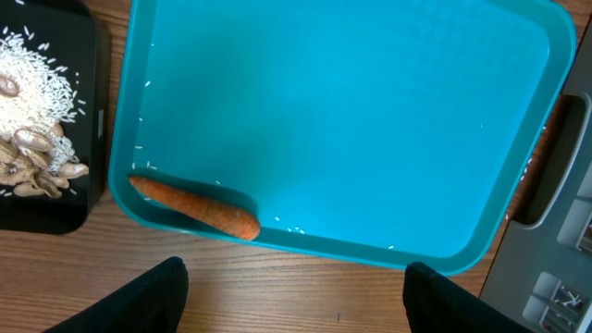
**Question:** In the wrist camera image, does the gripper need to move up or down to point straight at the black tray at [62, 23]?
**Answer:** up

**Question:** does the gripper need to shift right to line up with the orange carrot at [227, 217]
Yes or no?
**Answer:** no

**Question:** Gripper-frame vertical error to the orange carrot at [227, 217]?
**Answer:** 9.1 cm down

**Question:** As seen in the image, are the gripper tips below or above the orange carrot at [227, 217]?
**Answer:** below

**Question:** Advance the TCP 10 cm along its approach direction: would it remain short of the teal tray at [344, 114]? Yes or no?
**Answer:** yes

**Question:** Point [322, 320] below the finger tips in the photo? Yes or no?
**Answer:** yes

